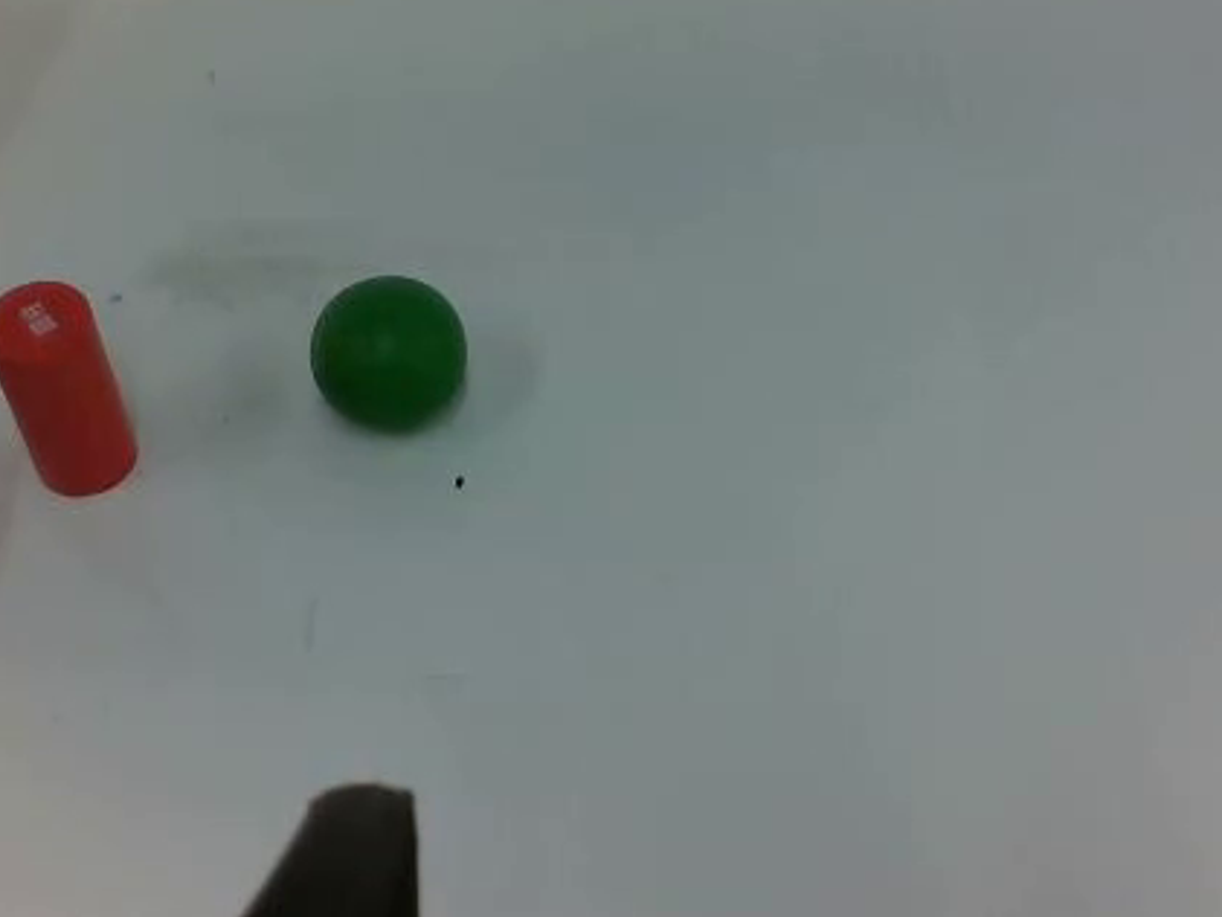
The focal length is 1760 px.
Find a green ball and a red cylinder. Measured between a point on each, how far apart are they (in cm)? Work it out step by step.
Green ball: at (387, 335), depth ≈ 49.1 cm
Red cylinder: at (39, 332), depth ≈ 46.2 cm
Gap in the image plane ≈ 8.9 cm
Depth gap = 49.1 − 46.2 = 2.9 cm
Straight-line distance = √(gap in the image plane² + depth gap²) = √(8.9² + 2.9²) = 9.4 cm
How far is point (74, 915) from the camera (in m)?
0.42
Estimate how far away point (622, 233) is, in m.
0.56
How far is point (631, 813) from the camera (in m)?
0.43
